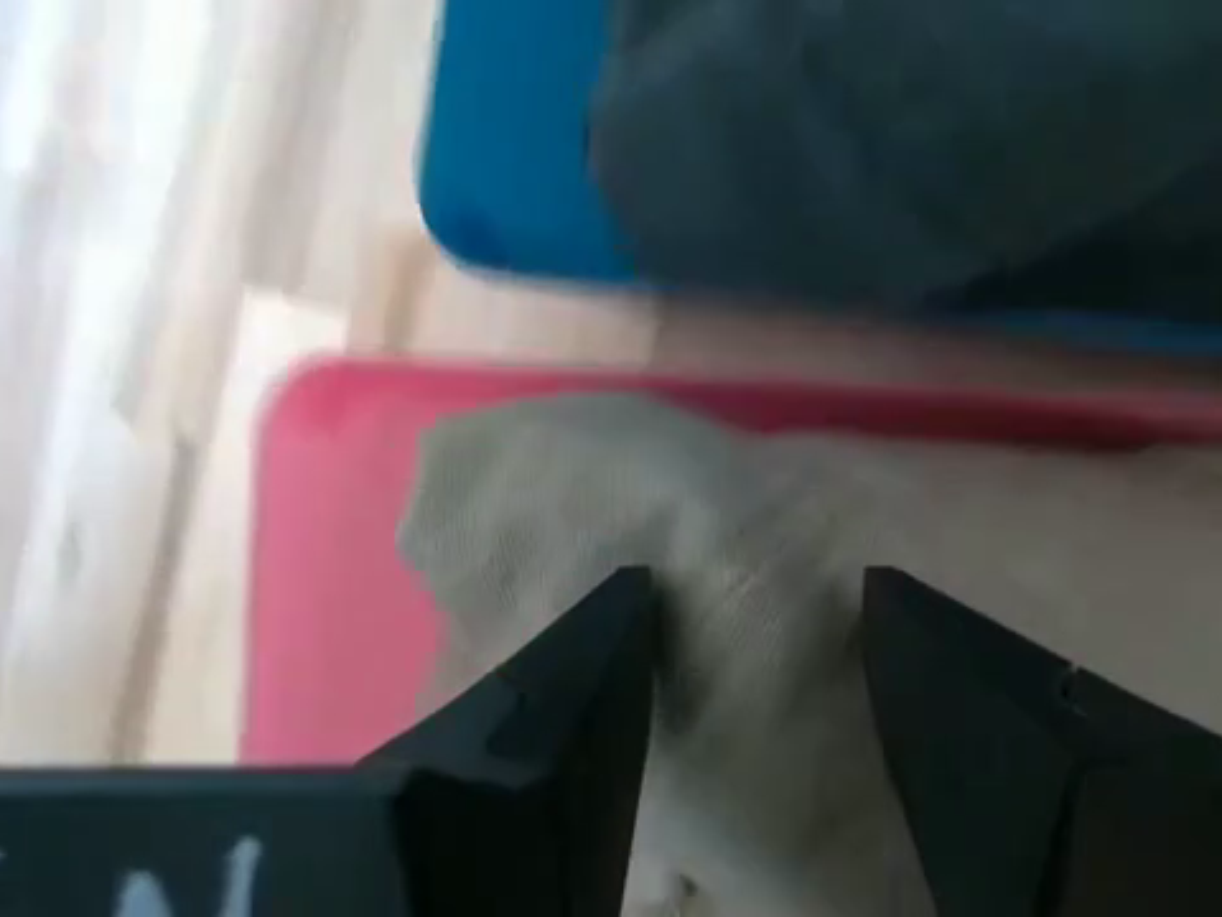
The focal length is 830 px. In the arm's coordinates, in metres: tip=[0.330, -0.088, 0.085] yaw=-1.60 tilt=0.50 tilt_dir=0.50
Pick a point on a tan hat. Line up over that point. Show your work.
Tan hat: pixel (757, 513)
Where the gripper would land: (771, 604)
Offset right in the image ≈ -0.003 m
Offset up in the image ≈ 0.013 m
Image right, in the arm's axes = (cos(yaw), sin(yaw)) = (cos(-1.60), sin(-1.60)) = (-0.029, -1.000)
Image up, in the arm's axes = (-sin(yaw), cos(yaw)) = (1.000, -0.029)
Move = offset right × image right + offset up × image up = -0.003 × (-0.029, -1.000) + 0.013 × (1.000, -0.029) = (0.013, 0.003) m
Target = tip + move = (0.330, -0.088) + (0.013, 0.003) = (0.343, -0.085) m
Length of the move = √(0.013² + 0.003²) = 0.013 m
Already lined up (within 0.02 m)? 0.013 < 0.02, so yes
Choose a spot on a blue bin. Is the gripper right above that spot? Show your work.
Blue bin: pixel (505, 154)
Where the gripper would land: (771, 604)
Offset right in the image ≈ -0.061 m
Offset up in the image ≈ 0.089 m
Image right, in the arm's axes = (cos(yaw), sin(yaw)) = (cos(-1.60), sin(-1.60)) = (-0.029, -1.000)
Image up, in the arm's axes = (-sin(yaw), cos(yaw)) = (1.000, -0.029)
Move = offset right × image right + offset up × image up = -0.061 × (-0.029, -1.000) + 0.089 × (1.000, -0.029) = (0.091, 0.058) m
Target = tip + move = (0.330, -0.088) + (0.091, 0.058) = (0.421, -0.030) m
Length of the move = √(0.091² + 0.058²) = 0.108 m
Lined up (within 0.02 m)? 0.108 ≥ 0.02, so no
